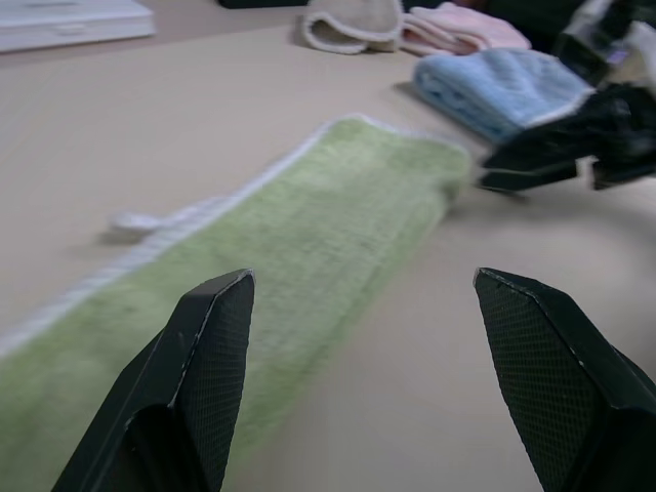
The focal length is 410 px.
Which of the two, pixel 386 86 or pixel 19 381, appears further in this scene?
pixel 386 86

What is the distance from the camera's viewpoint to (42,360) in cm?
14.6

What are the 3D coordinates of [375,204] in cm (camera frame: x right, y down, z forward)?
(3.0, -2.7, 25.8)

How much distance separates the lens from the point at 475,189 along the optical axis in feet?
0.970

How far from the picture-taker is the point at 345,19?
0.521 metres

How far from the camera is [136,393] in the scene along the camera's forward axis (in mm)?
59

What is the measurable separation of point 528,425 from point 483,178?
0.246 meters

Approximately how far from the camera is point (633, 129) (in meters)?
0.244

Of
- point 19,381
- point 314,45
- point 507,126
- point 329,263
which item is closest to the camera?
point 19,381

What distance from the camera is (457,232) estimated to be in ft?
0.826

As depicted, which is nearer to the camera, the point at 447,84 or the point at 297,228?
the point at 297,228

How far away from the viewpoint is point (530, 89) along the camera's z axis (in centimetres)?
38.1

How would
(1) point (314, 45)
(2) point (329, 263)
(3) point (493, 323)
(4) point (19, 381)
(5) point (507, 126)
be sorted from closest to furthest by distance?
(3) point (493, 323)
(4) point (19, 381)
(2) point (329, 263)
(5) point (507, 126)
(1) point (314, 45)

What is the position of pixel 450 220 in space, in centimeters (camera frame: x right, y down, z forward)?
(7.9, -1.7, 26.0)

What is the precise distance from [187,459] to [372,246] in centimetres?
17.5

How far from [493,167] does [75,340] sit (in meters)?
0.259

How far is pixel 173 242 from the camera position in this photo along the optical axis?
0.203 metres

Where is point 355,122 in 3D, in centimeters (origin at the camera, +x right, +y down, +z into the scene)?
(2.3, -10.7, 34.5)

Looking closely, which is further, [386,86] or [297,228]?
[386,86]

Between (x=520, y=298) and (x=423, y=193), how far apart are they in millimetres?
201

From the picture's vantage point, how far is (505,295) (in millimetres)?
88

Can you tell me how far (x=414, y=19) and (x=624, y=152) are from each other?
387 millimetres

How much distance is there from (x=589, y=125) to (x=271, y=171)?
204 mm
